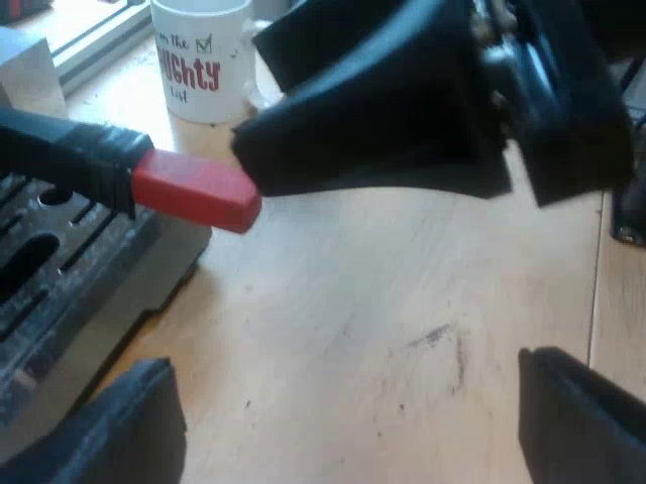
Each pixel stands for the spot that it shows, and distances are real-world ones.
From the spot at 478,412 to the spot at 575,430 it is 255mm.
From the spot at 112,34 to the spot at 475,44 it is 536mm.
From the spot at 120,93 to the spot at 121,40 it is 86mm.
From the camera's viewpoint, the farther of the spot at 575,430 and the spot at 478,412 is the spot at 478,412.
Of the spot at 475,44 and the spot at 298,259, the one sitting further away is the spot at 298,259.
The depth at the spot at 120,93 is 547mm.
